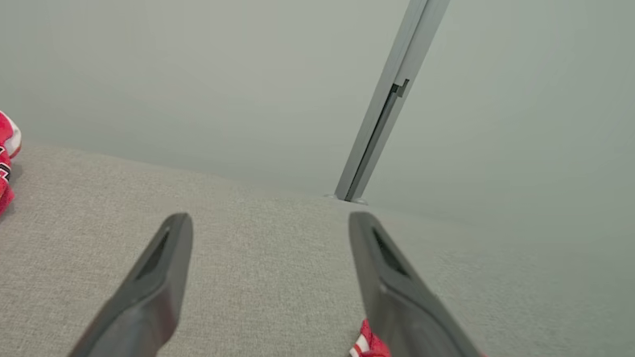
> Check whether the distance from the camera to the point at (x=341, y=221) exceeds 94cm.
nope
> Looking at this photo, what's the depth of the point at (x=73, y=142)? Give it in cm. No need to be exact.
67cm
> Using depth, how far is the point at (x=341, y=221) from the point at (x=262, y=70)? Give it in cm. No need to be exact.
35cm
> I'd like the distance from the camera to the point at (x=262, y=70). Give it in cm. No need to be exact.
69cm
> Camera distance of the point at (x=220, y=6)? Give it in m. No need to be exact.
0.63m
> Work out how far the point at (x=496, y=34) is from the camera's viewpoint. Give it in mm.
751mm
